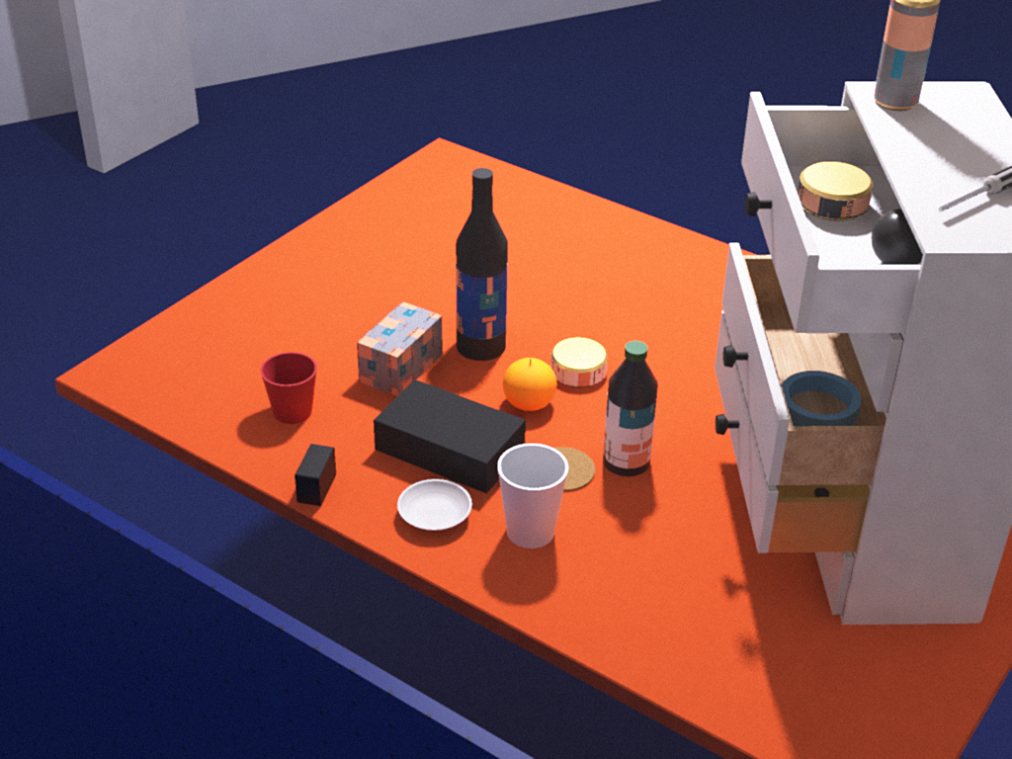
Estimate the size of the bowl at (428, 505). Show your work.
Physical size ≈ 9.7 cm
Edges: (397, 505), (470, 505)
Size in the image = 470 - 397 = 73 px
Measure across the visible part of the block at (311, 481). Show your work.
Physical size ≈ 8.1 cm
Edges: (302, 502), (328, 447)
Size in the image = √((328 - 302)² + (502 - 447)²) = 61 px
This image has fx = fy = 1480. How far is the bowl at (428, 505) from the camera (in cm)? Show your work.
Distance from the camera = focal length · physical size / size in the image = 1480 · 9.7 / 73 = 196.7 cm
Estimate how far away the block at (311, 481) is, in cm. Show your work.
Distance from the camera = focal length · physical size / size in the image = 1480 · 8.1 / 61 = 196.5 cm
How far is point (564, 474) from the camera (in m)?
1.856
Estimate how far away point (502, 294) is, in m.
2.174
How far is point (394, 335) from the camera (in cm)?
215.3
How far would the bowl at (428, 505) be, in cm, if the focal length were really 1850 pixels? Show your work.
Distance from the camera = focal length · physical size / size in the image = 1850 · 9.7 / 73 = 245.8 cm
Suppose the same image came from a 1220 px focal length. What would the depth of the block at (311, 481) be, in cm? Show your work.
Distance from the camera = focal length · physical size / size in the image = 1220 · 8.1 / 61 = 162.0 cm
